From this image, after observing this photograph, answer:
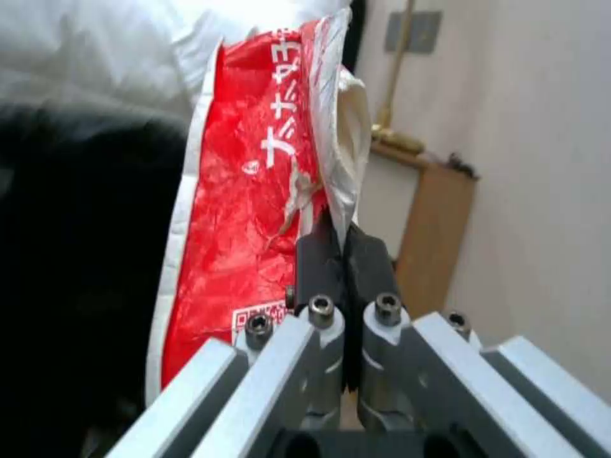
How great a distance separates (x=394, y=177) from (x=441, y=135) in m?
0.381

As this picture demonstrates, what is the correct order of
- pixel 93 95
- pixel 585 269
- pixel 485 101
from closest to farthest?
1. pixel 93 95
2. pixel 585 269
3. pixel 485 101

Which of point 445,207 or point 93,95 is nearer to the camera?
point 93,95

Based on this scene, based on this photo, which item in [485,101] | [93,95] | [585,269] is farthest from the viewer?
[485,101]

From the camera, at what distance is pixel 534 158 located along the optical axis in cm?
76.6

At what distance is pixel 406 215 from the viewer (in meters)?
0.634

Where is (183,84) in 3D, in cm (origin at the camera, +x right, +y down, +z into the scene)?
(-26.3, -23.5, 66.2)

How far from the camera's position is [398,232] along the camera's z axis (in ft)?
2.120

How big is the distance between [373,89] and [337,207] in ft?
3.476

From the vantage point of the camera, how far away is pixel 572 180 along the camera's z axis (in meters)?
0.713

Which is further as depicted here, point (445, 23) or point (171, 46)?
point (445, 23)

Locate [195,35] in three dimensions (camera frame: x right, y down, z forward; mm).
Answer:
(-237, -313, 657)

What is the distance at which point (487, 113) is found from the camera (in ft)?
2.767

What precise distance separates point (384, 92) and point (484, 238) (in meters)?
0.484

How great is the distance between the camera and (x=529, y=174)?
0.771 metres

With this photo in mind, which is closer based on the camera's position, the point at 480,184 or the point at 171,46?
the point at 171,46

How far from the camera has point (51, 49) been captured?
0.519 meters

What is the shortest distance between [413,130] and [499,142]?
0.832ft

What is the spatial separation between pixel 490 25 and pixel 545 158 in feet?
1.031

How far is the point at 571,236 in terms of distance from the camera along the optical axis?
2.335 feet

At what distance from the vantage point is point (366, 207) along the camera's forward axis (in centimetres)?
70.1

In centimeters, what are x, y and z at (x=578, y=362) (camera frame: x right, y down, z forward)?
(61.3, 22.3, 69.7)

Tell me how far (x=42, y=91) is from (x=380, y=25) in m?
0.967
